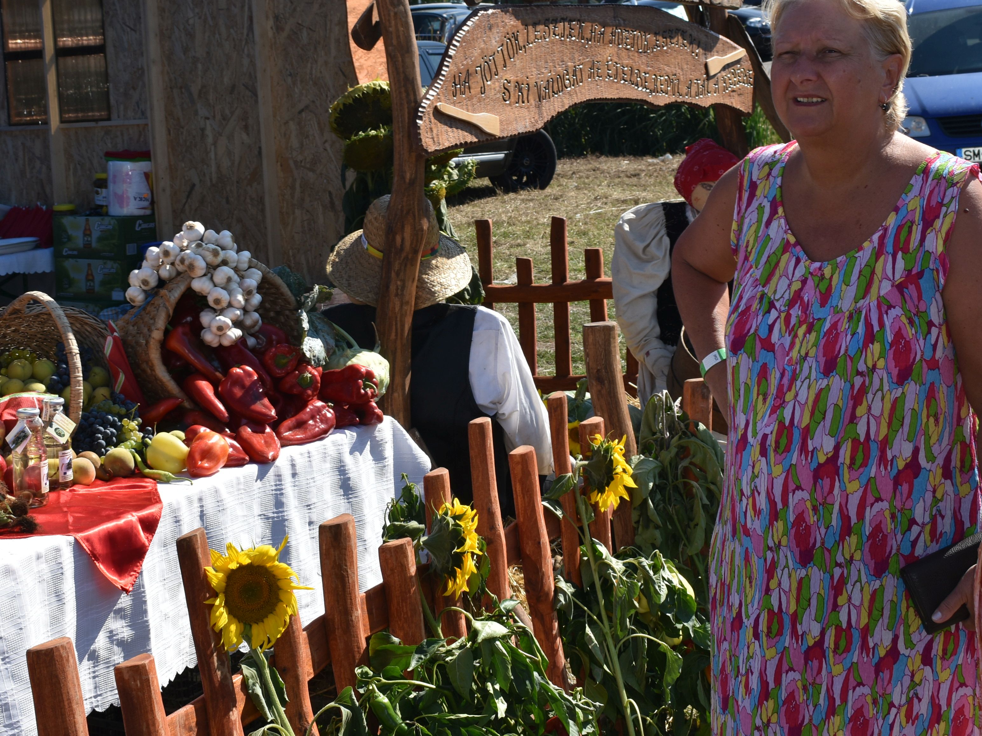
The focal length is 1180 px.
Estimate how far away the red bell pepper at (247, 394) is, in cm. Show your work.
Opposite edges: (236, 366), (262, 423)
True size ≈ 17.5 cm
Apparent size = sqrt((262 - 236)^2 + (423 - 366)^2) = 63 px
Distance = focal length * true size / apparent size = 1180 * 17.5 / 63 = 327.8 cm
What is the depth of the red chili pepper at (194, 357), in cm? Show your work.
Opposite edges: (167, 334), (223, 377)
True size ≈ 20.0 cm
Apparent size = sqrt((223 - 167)^2 + (377 - 334)^2) = 71 px
Distance = focal length * true size / apparent size = 1180 * 20.0 / 71 = 332.4 cm
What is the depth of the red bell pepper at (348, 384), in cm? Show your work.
Opposite edges: (320, 384), (377, 384)
True size ≈ 17.5 cm
Apparent size = 377 - 320 = 57 px
Distance = focal length * true size / apparent size = 1180 * 17.5 / 57 = 362.3 cm
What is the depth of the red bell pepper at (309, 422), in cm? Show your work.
Opposite edges: (281, 444), (331, 407)
True size ≈ 18.4 cm
Apparent size = sqrt((331 - 281)^2 + (444 - 407)^2) = 62 px
Distance = focal length * true size / apparent size = 1180 * 18.4 / 62 = 350.2 cm
